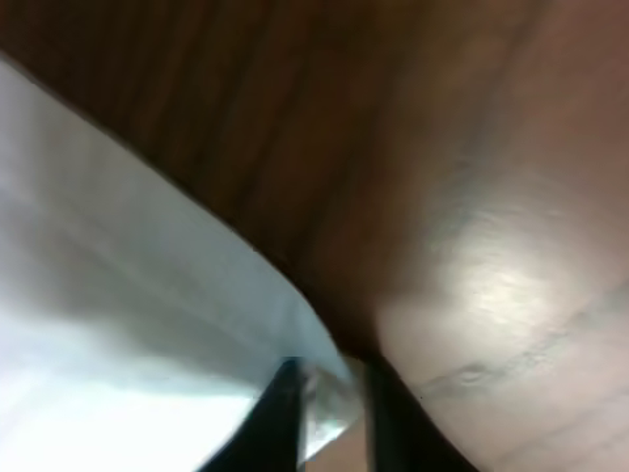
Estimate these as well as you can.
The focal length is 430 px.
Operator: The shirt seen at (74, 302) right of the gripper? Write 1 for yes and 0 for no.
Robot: 0
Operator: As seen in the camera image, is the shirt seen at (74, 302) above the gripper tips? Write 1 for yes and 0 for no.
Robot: 1
